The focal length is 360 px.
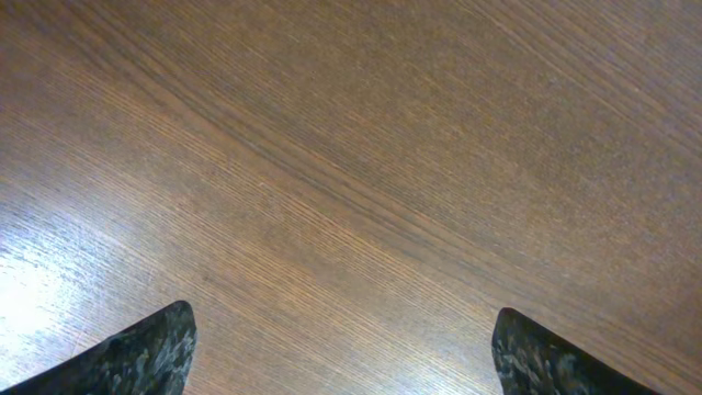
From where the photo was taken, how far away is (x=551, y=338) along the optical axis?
76mm

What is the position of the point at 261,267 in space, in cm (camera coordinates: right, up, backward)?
(-6.5, -5.0, -26.0)

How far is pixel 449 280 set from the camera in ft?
0.869

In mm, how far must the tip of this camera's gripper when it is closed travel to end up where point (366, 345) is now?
187

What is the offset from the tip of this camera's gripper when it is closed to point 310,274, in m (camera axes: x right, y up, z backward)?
(-0.028, -0.023, -0.166)

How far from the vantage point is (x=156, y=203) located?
255 mm

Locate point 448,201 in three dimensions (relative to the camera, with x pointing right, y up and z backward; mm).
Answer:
(71, -2, -262)

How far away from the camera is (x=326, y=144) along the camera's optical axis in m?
0.256

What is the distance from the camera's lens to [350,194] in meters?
0.259

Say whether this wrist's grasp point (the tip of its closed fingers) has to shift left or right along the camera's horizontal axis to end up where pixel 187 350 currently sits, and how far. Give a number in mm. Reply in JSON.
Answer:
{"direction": "left", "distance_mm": 41}

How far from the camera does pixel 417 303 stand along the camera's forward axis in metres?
0.265

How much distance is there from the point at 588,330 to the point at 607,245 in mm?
67

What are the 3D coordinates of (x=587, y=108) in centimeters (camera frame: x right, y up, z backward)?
(17.6, 6.7, -26.2)

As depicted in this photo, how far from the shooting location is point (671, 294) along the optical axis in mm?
272

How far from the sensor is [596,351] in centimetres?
27.2

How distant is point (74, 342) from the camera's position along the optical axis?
259 millimetres

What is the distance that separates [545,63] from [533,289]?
0.552 ft

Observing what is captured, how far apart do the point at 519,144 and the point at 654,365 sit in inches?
8.04

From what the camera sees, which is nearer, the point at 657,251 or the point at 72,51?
the point at 72,51

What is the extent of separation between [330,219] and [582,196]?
0.623ft

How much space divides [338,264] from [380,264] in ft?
0.100

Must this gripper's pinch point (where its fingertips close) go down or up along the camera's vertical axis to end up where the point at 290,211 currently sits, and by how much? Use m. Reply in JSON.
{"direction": "up", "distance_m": 0.024}

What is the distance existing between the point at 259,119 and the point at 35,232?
0.180 meters
